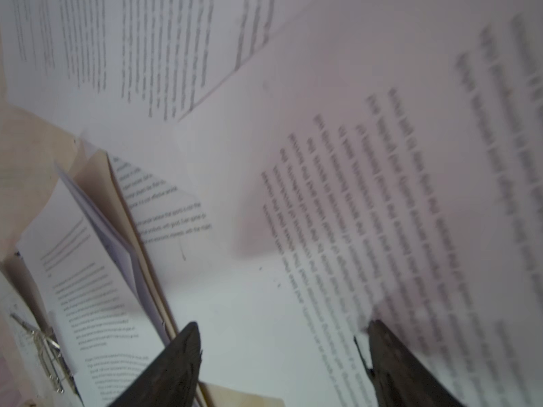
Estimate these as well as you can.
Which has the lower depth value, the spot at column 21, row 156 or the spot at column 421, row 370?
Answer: spot at column 421, row 370
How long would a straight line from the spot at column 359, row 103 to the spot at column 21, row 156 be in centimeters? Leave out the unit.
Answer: 32.4
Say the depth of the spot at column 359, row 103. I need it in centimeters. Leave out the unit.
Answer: 8.1
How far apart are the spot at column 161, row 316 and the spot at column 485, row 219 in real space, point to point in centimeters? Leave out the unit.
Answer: 19.7
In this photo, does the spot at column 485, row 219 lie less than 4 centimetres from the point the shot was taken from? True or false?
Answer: false
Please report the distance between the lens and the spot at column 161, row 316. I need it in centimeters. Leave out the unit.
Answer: 17.3
